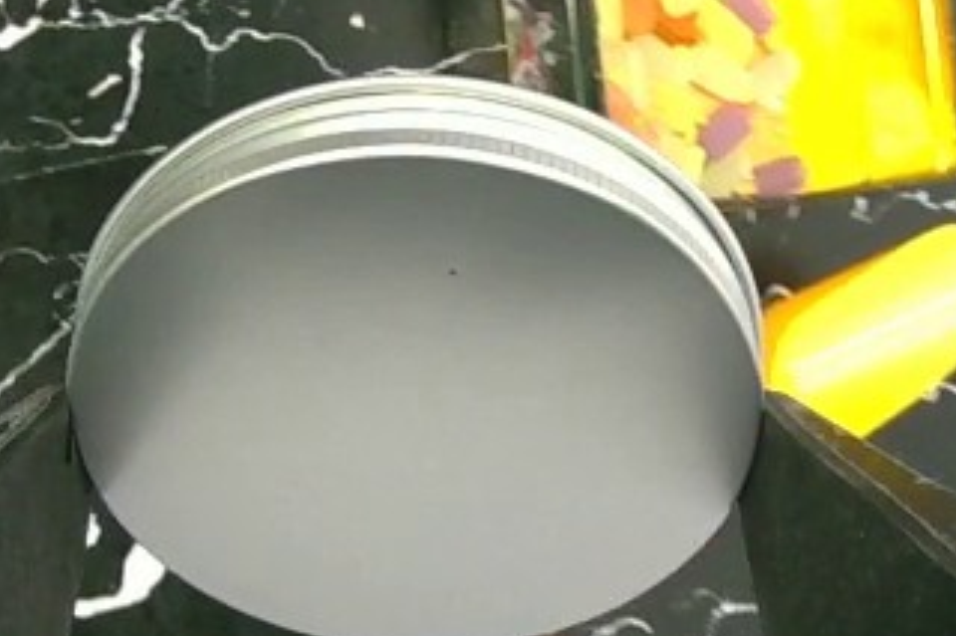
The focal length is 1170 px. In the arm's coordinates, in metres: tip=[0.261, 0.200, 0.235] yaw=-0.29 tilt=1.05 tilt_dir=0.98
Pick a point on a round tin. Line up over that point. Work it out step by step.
Round tin: at (413, 383)
Going straight down, the gripper lands at: (416, 415)
Gap right in the picture ≈ -0.007 m
Gap up in the picture ≈ 0.004 m
Picture right, in the arm's axes = (cos(yaw), sin(yaw)) = (cos(-0.29), sin(-0.29)) = (0.958, -0.286)
Picture up, in the arm's axes = (-sin(yaw), cos(yaw)) = (0.286, 0.958)
Move = gap right * picture right + gap up * picture up = -0.007 * (0.958, -0.286) + 0.004 * (0.286, 0.958) = (-0.006, 0.006) m
Target = tip + move = (0.261, 0.200) + (-0.006, 0.006) = (0.255, 0.206) m
Length of the move = sqrt((-0.006)^2 + 0.006^2) = 0.008 m
Lined up already (within 0.02 m)? 0.008 < 0.02, so yes
